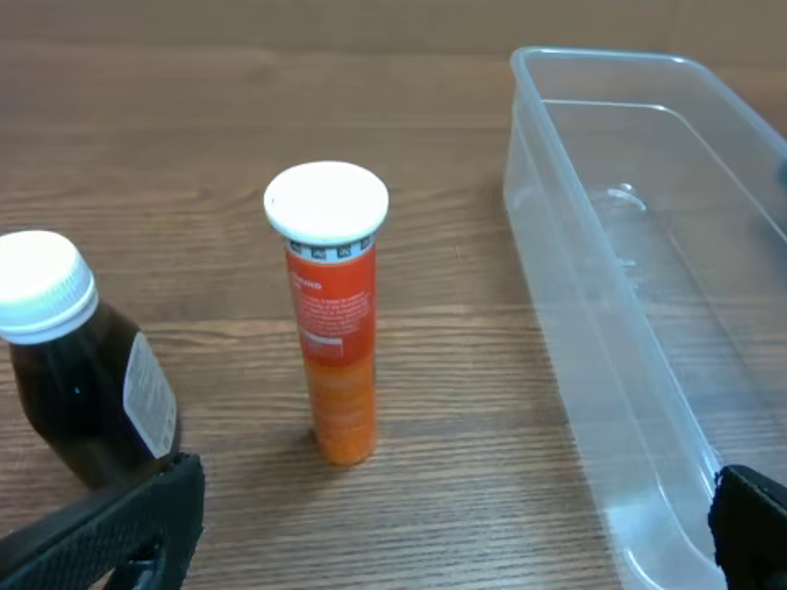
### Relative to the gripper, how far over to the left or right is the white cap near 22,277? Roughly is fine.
left by 12 cm

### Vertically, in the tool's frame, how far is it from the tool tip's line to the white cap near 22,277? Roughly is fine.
up by 1 cm

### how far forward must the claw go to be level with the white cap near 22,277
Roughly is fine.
6 cm

